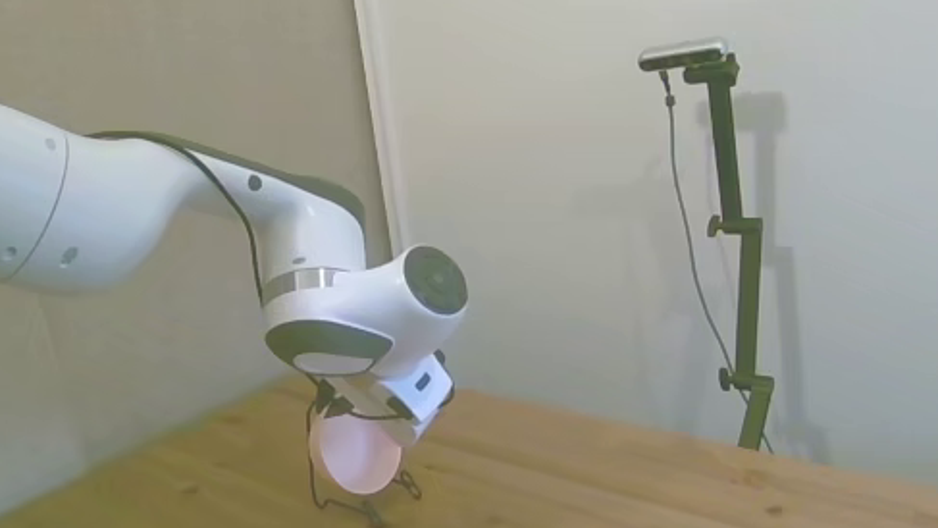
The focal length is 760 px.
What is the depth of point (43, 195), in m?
0.455
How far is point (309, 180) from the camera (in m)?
0.692
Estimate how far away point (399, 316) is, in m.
0.650
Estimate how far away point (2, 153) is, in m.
0.441
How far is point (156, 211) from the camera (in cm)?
52.3
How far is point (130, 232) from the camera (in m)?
0.501
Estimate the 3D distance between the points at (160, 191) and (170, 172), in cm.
2.7
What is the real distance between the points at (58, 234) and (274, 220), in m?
0.234
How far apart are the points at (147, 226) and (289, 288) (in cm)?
15.7
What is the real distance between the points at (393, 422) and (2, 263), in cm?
45.2
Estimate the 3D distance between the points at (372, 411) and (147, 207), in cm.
39.2
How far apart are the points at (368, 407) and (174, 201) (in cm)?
36.1
